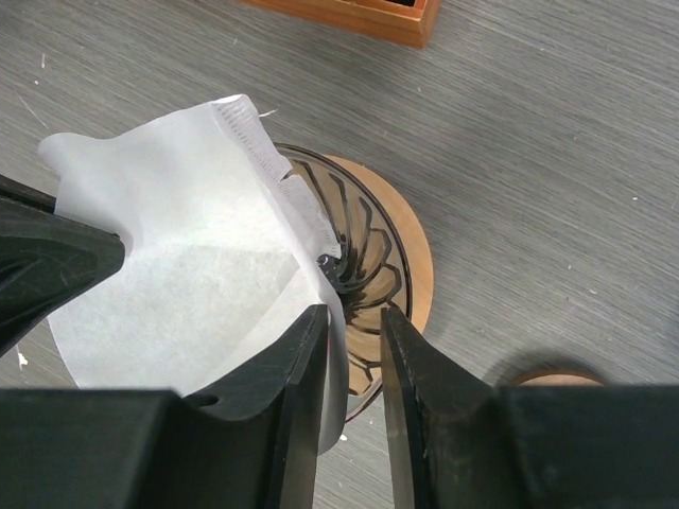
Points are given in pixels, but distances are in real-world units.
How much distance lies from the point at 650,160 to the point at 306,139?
0.225 m

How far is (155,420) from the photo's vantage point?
0.116ft

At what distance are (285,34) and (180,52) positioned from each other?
8.1 cm

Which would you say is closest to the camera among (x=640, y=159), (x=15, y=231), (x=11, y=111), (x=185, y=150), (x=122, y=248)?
(x=15, y=231)

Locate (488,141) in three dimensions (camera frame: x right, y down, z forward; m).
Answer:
(0.098, -0.074, 0.298)

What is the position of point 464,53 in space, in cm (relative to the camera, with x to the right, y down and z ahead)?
(8.2, -13.1, 29.7)

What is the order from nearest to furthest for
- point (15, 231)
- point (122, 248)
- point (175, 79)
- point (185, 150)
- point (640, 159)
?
point (15, 231), point (185, 150), point (122, 248), point (640, 159), point (175, 79)

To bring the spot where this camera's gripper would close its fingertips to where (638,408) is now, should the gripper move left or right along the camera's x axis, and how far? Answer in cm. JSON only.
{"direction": "right", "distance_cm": 1.8}

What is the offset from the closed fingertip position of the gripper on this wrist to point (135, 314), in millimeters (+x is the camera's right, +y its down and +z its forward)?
(-75, 1, 14)

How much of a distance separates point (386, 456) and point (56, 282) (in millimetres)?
269

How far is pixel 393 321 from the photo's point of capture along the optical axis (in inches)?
4.90

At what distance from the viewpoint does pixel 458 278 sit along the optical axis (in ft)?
1.017

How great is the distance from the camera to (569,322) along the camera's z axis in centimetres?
29.6

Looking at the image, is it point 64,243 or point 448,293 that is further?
point 448,293

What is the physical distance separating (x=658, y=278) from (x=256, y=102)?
295 millimetres

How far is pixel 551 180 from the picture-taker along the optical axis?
0.292 m

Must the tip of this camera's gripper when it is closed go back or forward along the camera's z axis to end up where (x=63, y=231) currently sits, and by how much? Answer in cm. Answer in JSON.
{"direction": "back", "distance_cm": 2.5}

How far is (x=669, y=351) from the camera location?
283 mm

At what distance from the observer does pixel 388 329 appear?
0.395ft

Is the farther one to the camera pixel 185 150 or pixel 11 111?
pixel 11 111

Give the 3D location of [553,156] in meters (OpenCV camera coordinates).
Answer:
(0.138, -0.063, 0.290)

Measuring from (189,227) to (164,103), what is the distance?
9.37 inches

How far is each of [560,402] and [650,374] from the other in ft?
1.061

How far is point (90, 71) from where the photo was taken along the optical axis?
14.17 inches

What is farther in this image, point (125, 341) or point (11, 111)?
point (11, 111)

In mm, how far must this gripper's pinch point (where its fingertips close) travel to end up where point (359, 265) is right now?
25

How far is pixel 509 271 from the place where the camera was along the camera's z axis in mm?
302
